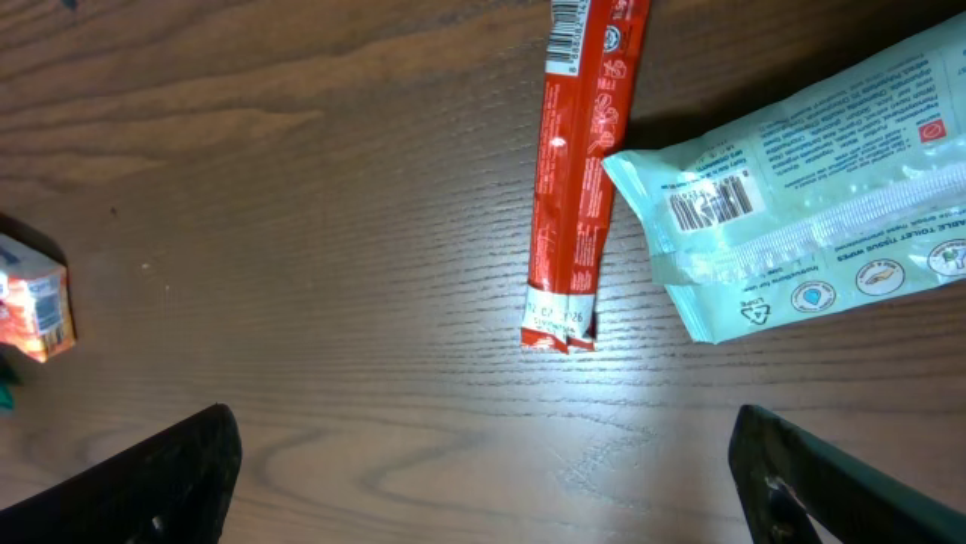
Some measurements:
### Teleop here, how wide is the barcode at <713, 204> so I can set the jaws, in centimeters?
1.3 centimeters

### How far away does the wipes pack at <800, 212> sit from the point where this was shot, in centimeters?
14.9 centimeters

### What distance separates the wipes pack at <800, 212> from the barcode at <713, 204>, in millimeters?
25 millimeters

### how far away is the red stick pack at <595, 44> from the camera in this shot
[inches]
6.2 inches

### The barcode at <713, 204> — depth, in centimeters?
15.6 centimeters

